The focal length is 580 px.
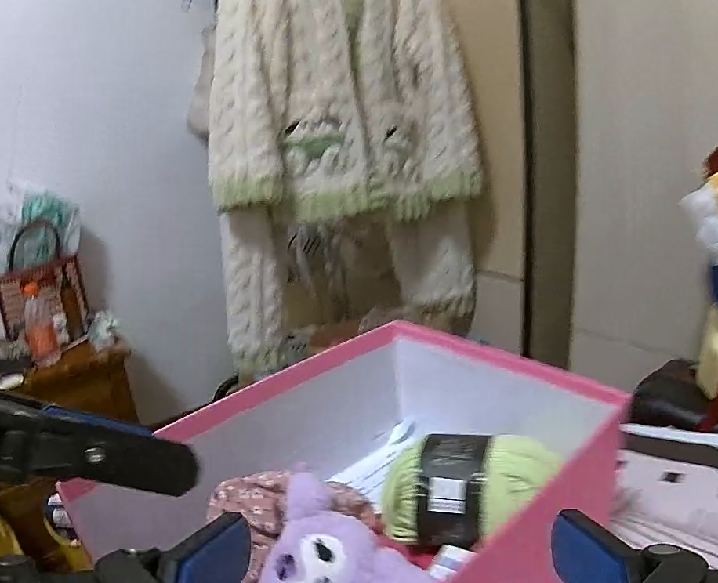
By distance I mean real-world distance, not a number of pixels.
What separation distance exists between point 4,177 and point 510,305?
1.289 m

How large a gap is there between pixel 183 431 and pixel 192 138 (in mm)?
1360

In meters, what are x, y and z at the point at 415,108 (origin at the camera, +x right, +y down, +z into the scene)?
(0.111, -0.382, 1.167)

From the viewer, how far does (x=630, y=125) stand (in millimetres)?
911

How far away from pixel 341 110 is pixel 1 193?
887mm

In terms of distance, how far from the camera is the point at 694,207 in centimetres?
65.5

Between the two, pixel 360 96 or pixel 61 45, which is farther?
pixel 61 45

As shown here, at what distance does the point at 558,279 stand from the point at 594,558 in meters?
1.235

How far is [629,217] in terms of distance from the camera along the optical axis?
95.5cm

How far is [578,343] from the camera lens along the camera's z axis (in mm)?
1089

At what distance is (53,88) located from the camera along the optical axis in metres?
1.287

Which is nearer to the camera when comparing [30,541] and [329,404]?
[329,404]

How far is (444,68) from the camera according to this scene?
1.128 m

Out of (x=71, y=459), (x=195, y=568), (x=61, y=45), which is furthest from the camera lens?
(x=61, y=45)

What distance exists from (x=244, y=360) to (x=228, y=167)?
39.1 cm

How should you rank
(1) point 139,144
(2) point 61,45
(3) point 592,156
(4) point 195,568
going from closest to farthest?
(4) point 195,568, (3) point 592,156, (2) point 61,45, (1) point 139,144

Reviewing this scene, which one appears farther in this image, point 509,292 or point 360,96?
point 509,292

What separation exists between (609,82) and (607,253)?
12.43 inches

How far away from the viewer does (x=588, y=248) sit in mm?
1028

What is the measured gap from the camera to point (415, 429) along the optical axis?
478mm

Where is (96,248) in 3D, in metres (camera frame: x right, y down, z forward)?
(-0.694, -0.134, 1.446)

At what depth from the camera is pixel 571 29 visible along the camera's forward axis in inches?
46.35

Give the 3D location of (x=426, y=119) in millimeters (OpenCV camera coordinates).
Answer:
(132, -357, 1164)
